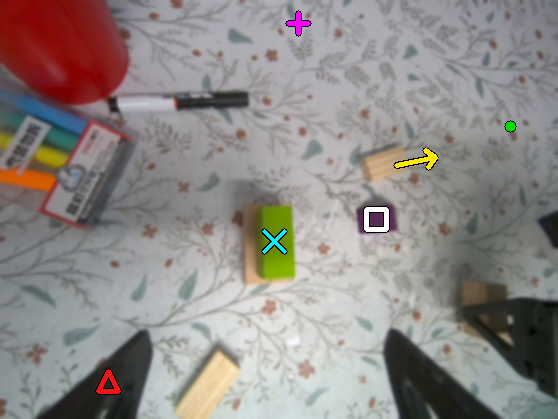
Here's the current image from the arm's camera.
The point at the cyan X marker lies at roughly 21 centimetres from the camera.
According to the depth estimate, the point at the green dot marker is 40 centimetres from the camera.
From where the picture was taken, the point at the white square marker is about 29 centimetres away.
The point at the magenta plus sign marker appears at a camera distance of 32 centimetres.
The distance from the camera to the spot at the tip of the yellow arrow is 35 centimetres.
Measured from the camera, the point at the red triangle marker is 7 centimetres away.
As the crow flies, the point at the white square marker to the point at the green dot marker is 31 centimetres.
